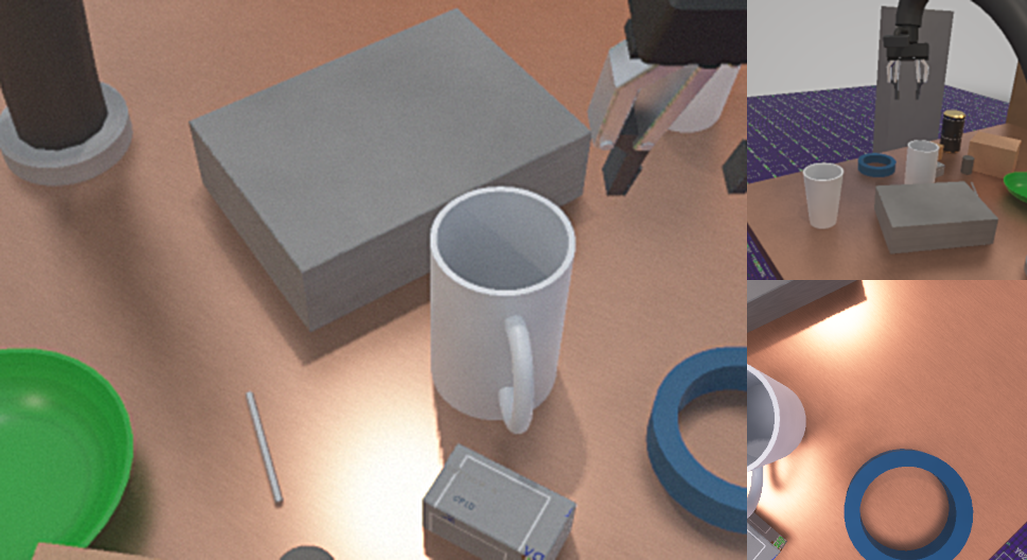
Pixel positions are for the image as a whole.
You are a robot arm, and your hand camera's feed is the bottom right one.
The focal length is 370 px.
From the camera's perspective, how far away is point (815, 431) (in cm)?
32.2

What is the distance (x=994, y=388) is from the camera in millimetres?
335

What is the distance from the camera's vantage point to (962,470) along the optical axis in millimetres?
332

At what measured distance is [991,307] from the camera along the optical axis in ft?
1.103

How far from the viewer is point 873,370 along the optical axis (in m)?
0.327

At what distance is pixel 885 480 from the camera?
12.83 inches
